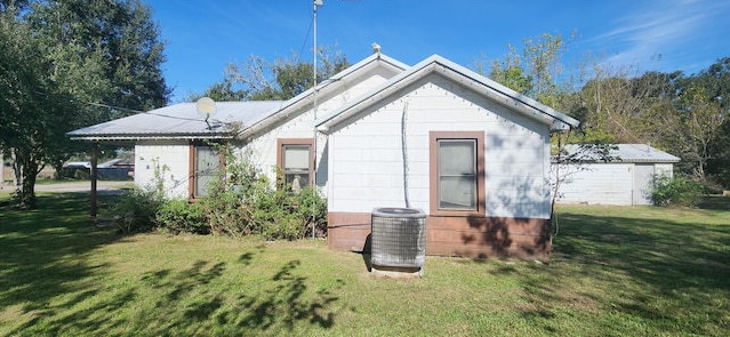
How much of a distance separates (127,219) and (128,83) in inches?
786

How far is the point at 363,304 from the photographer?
15.5 ft

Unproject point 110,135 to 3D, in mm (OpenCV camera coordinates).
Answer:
(-7091, -925, 10016)

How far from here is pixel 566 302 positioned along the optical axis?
482 cm

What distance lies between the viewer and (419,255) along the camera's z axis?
5750 mm

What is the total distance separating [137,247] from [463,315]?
708cm

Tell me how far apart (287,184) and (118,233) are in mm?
4592

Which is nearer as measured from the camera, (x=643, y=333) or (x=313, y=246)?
(x=643, y=333)

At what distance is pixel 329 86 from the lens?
991cm

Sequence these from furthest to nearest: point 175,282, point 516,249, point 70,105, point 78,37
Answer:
point 78,37 → point 70,105 → point 516,249 → point 175,282

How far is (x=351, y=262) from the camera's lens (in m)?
6.82

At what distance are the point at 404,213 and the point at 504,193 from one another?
7.39ft

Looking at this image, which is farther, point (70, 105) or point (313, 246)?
point (70, 105)

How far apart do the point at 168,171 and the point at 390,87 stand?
6978mm

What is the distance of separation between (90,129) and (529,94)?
71.6ft

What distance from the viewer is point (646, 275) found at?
597 cm

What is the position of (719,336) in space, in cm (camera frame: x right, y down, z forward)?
(376, 178, 384)

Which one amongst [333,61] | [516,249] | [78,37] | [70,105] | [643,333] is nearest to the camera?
[643,333]

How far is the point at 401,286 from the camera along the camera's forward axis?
17.9 feet

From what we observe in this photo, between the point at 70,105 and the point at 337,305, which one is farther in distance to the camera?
the point at 70,105

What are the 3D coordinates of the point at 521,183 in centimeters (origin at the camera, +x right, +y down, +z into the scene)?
(302, 28, 698)

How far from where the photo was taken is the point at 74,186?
30.9m

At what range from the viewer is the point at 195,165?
33.5ft
